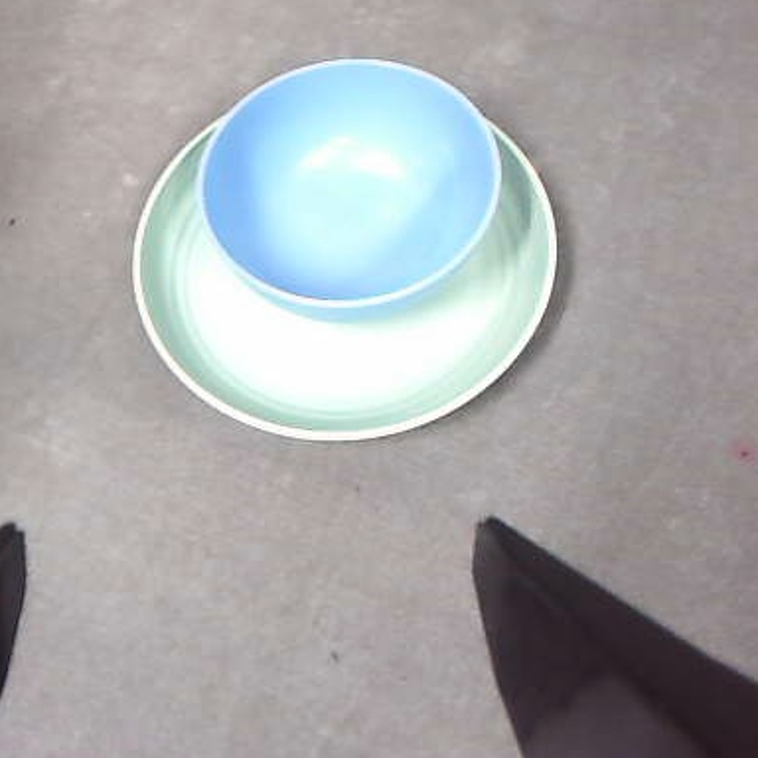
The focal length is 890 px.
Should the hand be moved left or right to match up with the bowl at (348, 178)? right
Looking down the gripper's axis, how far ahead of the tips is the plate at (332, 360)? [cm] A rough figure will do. ~29 cm
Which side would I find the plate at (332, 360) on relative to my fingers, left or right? right
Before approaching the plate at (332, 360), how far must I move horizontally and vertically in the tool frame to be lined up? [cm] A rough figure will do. 4 cm right, 9 cm down
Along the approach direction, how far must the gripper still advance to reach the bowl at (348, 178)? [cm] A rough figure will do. ~36 cm
